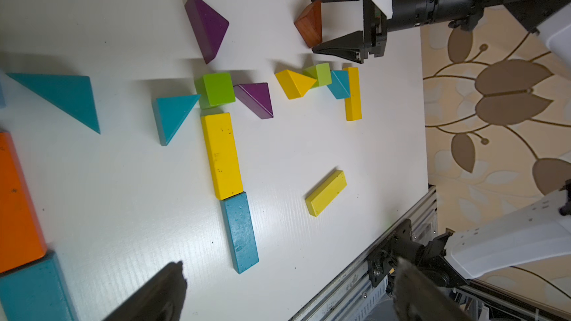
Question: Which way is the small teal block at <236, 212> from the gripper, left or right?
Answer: left

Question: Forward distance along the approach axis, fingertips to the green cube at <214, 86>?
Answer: 16.7 centimetres

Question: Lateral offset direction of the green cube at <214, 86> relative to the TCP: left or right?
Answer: left

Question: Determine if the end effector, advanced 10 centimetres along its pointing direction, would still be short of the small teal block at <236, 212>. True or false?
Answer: true

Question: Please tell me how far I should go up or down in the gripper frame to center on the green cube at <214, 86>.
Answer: up 3.8 centimetres

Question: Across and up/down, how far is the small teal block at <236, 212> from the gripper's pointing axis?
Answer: left 6.3 centimetres, down 9.4 centimetres

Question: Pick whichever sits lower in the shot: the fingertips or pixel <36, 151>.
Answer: the fingertips

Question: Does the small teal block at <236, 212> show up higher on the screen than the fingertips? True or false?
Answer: true

